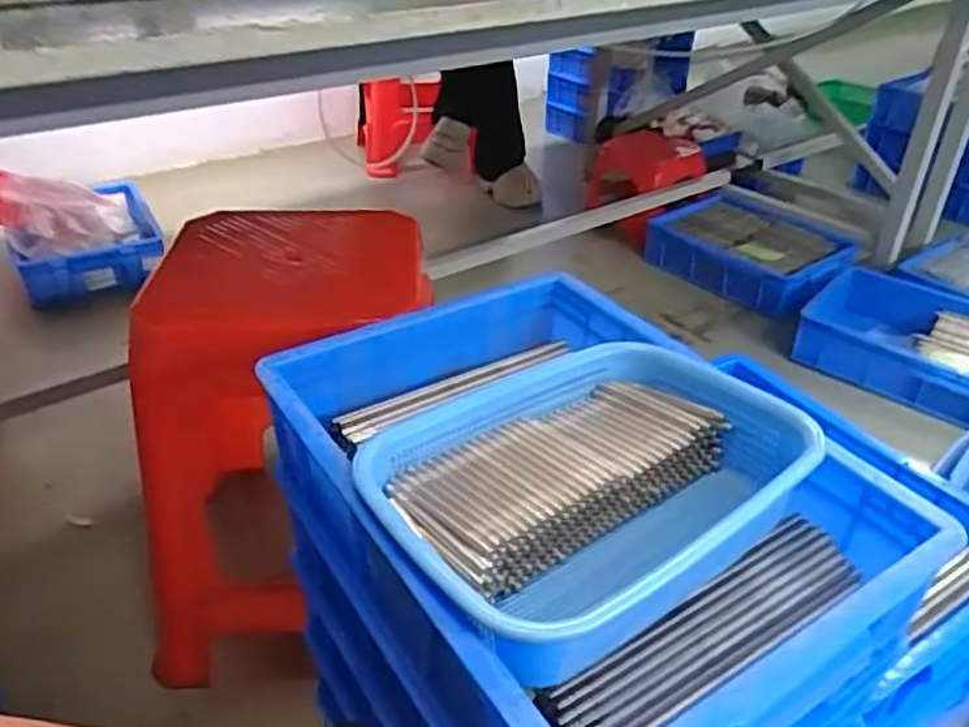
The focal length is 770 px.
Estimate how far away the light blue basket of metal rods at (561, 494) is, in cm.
52.5
